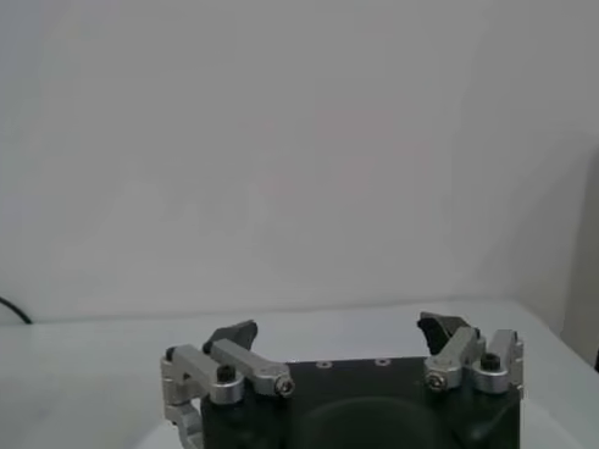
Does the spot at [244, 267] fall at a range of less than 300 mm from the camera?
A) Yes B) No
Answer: B
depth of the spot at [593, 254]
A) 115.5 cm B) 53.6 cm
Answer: B
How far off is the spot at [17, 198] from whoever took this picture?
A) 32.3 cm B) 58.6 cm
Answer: B
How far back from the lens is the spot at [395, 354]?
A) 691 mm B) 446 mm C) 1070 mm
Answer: B
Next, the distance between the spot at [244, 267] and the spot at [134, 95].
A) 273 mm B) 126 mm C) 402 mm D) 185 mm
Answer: A
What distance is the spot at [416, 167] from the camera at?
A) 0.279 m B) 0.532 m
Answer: B
